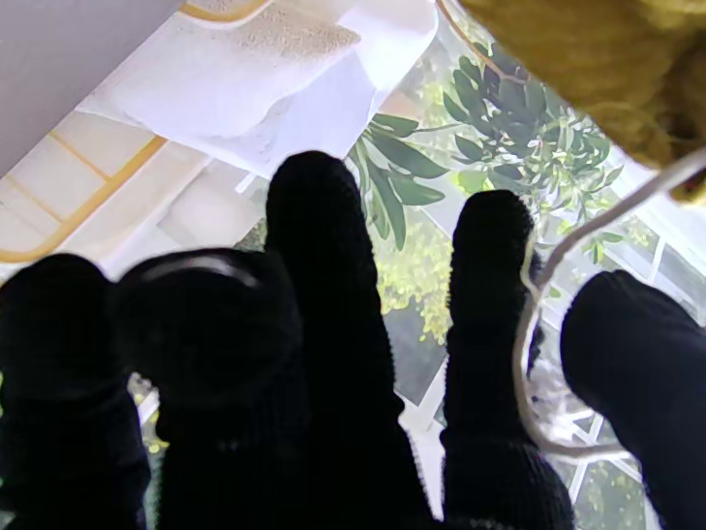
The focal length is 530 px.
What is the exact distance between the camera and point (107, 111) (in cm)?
46.4

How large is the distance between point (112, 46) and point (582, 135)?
56.4 centimetres

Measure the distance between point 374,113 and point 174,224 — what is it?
244 millimetres

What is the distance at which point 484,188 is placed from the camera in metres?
0.63

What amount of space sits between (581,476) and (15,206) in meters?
0.61

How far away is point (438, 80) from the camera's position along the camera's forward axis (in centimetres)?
62.0

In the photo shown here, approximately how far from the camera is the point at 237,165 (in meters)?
0.50

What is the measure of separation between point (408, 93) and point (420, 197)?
0.12 meters

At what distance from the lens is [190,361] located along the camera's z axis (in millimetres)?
73

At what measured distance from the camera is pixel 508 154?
0.64 m

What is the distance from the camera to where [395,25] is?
592 mm

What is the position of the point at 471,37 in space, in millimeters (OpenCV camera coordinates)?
(143, -278, 652)

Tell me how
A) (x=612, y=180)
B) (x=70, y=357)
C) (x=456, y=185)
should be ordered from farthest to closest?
(x=612, y=180) > (x=456, y=185) > (x=70, y=357)

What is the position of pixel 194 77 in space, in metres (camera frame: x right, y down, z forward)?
(-0.152, -0.180, 0.495)

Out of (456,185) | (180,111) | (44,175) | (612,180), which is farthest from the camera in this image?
(612,180)

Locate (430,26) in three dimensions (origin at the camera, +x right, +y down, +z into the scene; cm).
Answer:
(8.8, -27.4, 61.3)

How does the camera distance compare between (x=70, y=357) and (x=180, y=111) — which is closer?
(x=70, y=357)

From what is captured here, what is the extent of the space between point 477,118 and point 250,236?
12.45 inches

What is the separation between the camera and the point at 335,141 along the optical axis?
0.54 m

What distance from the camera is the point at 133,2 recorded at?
0.39 meters

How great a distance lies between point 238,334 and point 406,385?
0.49 meters

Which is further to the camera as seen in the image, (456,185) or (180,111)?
(456,185)
